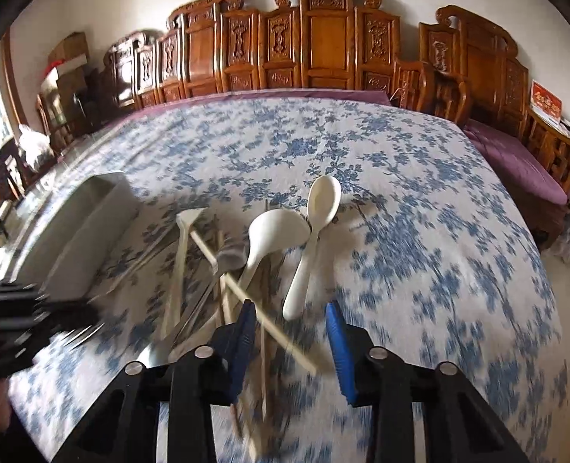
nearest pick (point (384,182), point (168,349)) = point (168,349)
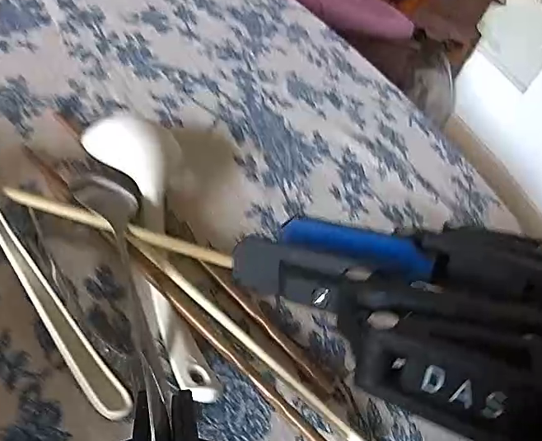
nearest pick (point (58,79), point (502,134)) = point (58,79)
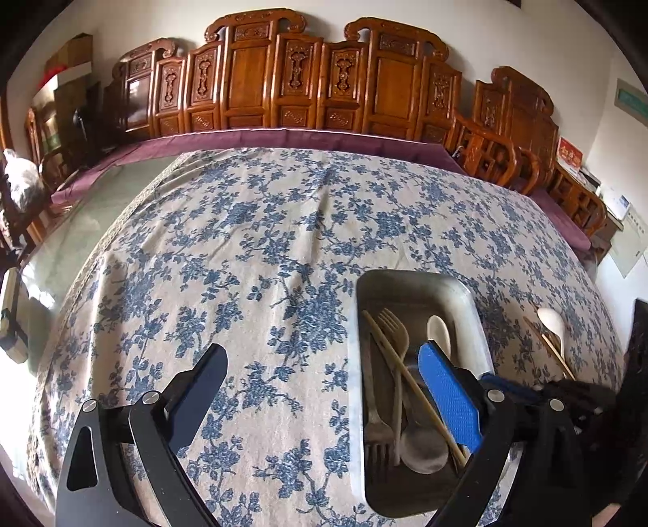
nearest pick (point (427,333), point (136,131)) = point (427,333)
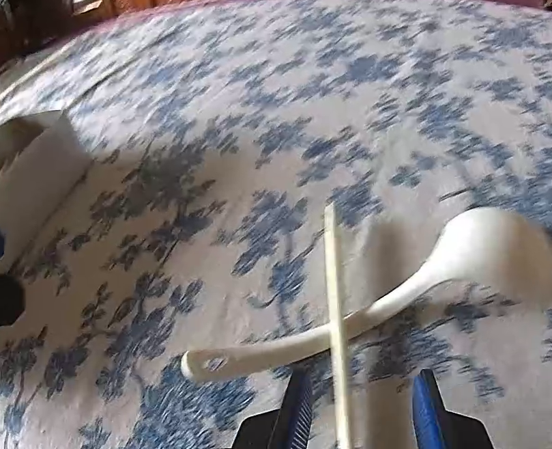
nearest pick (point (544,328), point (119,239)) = point (544,328)
